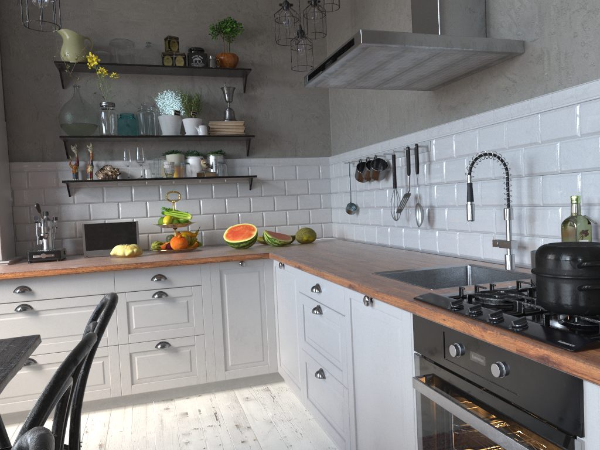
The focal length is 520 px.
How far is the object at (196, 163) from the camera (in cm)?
387.3
